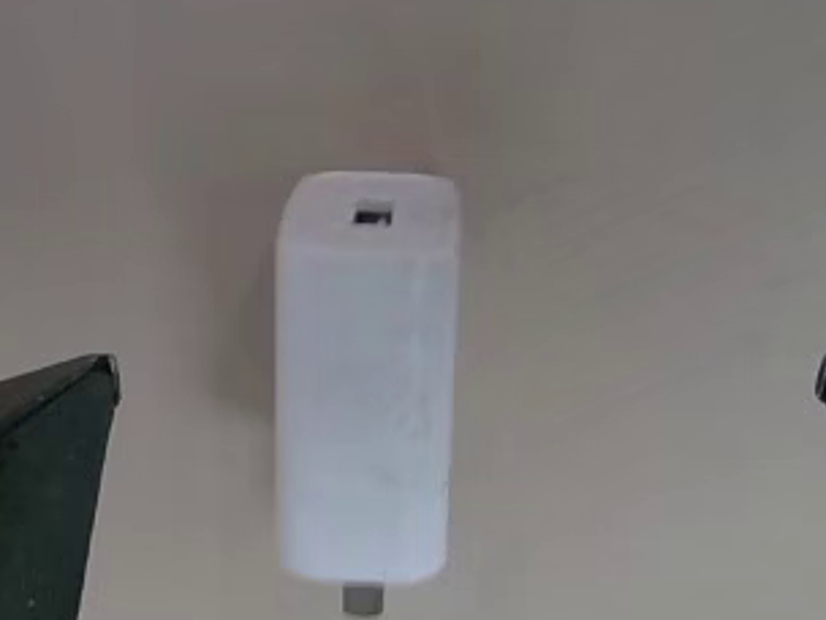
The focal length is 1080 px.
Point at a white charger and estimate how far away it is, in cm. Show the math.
Location: (370, 237)
Opposite edges: (279, 390), (453, 395)
Size in the image = sqrt((453 - 279)^2 + (395 - 390)^2) = 174 px
Actual size: about 2.2 cm
Distance = focal length * actual size / size in the image = 1080 * 2.2 / 174 = 13.7 cm
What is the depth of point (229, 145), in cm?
15.4
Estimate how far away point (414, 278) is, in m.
0.128
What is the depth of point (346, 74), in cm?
14.9
